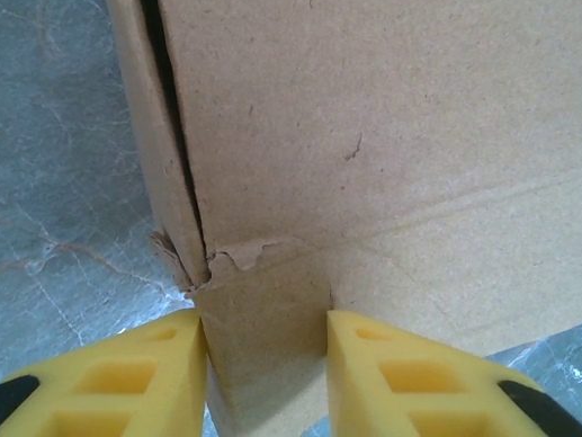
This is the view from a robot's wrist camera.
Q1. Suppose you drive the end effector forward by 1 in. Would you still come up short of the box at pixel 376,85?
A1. No.

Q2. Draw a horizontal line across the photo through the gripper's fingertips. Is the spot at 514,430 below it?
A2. Yes.

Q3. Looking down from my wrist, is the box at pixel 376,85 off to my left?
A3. No.

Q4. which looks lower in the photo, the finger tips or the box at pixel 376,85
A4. The finger tips.

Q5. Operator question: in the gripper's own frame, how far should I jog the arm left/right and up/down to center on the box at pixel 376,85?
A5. Right 0.8 in and up 1.9 in.

